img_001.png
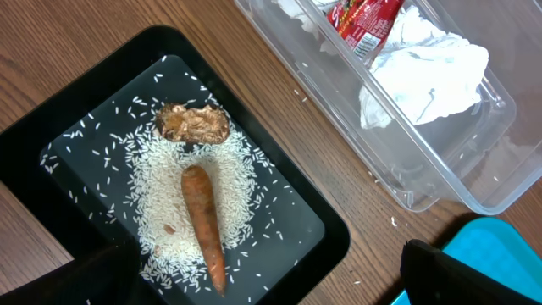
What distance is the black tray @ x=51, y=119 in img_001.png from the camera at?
23.6 centimetres
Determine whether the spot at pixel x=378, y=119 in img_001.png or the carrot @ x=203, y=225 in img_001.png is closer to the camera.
the carrot @ x=203, y=225 in img_001.png
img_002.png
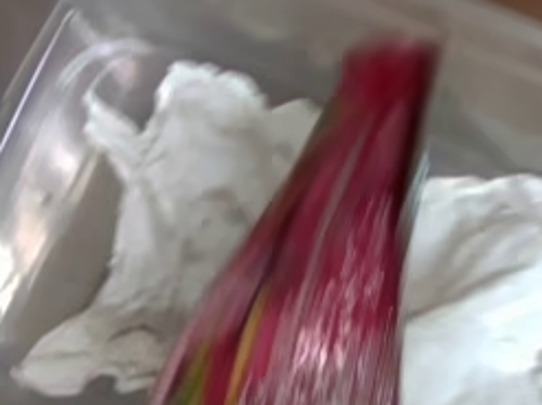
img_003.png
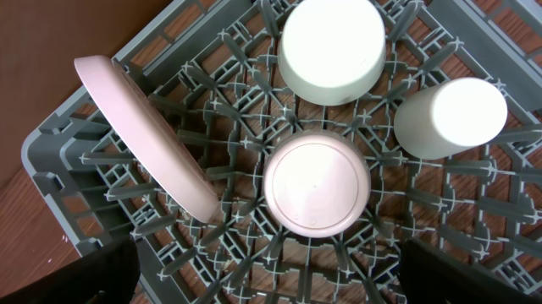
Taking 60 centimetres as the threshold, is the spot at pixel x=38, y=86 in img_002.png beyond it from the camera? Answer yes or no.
no
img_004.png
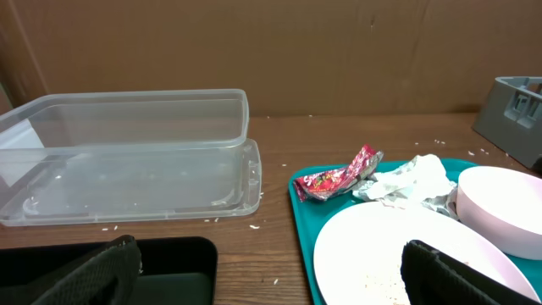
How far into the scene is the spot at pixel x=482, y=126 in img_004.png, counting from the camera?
54.7 centimetres
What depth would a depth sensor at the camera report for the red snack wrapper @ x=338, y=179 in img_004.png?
36.5 centimetres
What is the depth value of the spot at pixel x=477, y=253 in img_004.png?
27.8 centimetres
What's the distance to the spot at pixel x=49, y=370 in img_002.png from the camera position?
26.4 centimetres
